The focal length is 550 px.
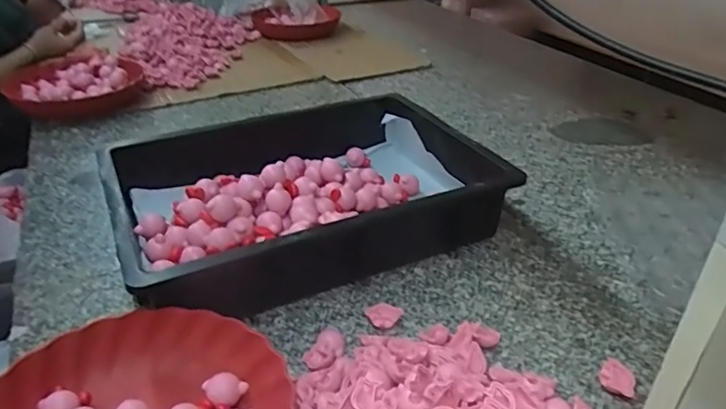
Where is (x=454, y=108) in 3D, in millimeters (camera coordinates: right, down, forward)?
(172, -179, 1028)

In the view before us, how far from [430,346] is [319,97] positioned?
69.2 cm

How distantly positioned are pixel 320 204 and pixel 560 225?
316 millimetres

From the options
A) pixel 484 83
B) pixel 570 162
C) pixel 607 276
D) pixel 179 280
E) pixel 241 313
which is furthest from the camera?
pixel 484 83

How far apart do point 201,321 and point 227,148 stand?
307 mm

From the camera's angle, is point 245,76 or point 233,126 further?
point 245,76

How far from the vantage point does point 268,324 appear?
0.55 m

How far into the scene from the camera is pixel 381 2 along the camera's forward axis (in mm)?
1715

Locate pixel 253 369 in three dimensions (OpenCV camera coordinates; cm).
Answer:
(-9.5, 14.3, 47.7)

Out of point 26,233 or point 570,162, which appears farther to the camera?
point 570,162

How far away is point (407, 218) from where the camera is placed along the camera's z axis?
59.7 centimetres

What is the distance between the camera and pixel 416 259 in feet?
2.10

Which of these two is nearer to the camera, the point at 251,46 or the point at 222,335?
the point at 222,335

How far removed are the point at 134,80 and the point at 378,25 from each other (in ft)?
2.50

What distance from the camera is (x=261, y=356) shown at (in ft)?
1.53

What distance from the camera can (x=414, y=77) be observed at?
116.2cm

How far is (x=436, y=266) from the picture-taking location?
25.05 inches

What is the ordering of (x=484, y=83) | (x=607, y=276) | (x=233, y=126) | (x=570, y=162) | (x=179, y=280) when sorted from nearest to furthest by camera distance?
(x=179, y=280)
(x=607, y=276)
(x=233, y=126)
(x=570, y=162)
(x=484, y=83)

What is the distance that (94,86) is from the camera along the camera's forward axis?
3.181ft

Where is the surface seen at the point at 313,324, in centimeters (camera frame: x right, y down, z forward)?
(-5.0, 12.2, 55.5)

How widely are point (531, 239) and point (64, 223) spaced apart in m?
0.58

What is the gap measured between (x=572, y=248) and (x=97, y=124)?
759 millimetres

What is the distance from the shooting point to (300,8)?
1303 millimetres
